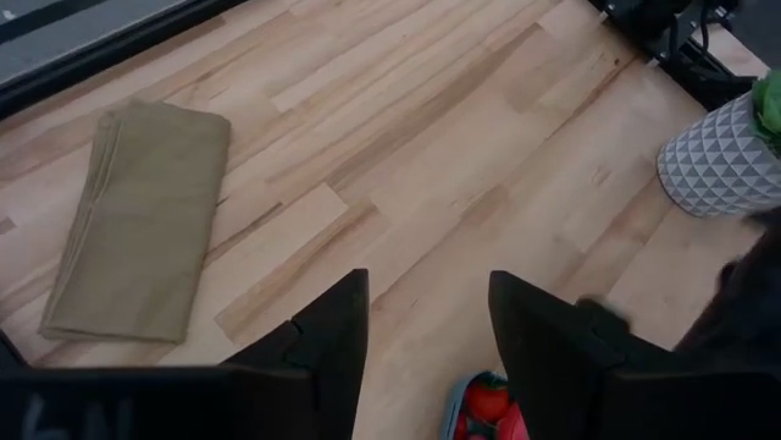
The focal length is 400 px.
Between the faceted white pot and the folded tan cloth, the lens is nearest to the folded tan cloth.
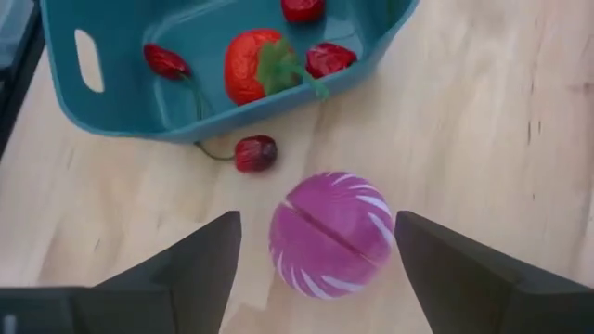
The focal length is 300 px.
Between the teal tupperware and the strawberry, the lens is nearest to the strawberry.
